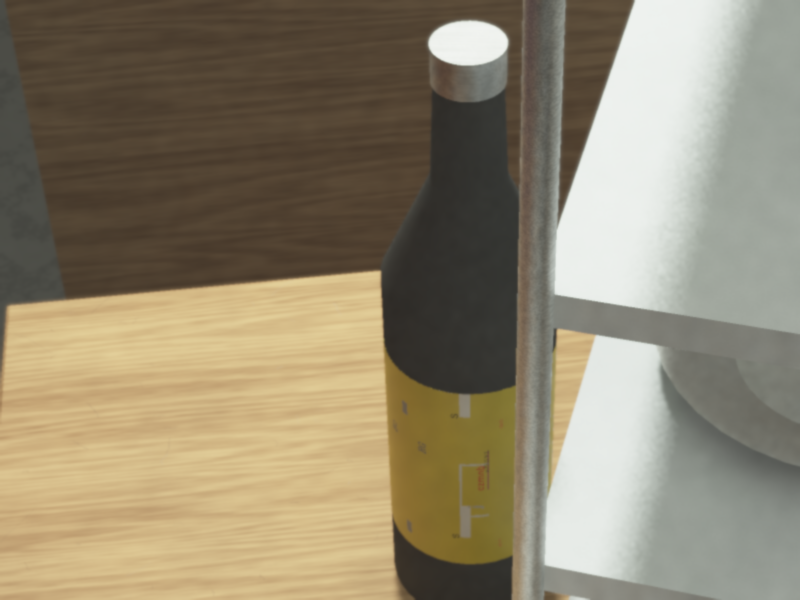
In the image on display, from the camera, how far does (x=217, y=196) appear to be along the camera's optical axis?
134.8 cm

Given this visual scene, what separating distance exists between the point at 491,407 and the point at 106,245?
0.662 meters

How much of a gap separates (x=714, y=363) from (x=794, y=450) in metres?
0.060

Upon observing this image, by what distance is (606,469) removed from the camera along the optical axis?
2.366 feet

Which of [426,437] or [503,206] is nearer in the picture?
[503,206]

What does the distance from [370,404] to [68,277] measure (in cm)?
48.5

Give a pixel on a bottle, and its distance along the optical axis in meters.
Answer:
(457, 336), 0.738 meters

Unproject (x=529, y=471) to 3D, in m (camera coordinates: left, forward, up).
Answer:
(-0.046, 0.645, -0.061)

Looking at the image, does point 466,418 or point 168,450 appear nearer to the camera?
point 466,418

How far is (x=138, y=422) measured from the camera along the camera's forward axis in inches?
37.94

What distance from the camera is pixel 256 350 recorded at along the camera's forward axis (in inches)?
39.49

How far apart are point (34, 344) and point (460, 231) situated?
0.373 metres

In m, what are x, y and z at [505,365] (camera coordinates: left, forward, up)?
(-0.044, 0.752, -0.027)

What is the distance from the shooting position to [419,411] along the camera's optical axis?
0.777 meters

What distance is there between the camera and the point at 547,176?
1.825 feet

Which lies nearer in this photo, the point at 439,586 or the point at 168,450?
the point at 439,586

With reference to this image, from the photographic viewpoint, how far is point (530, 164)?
0.554m

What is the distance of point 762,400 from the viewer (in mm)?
742
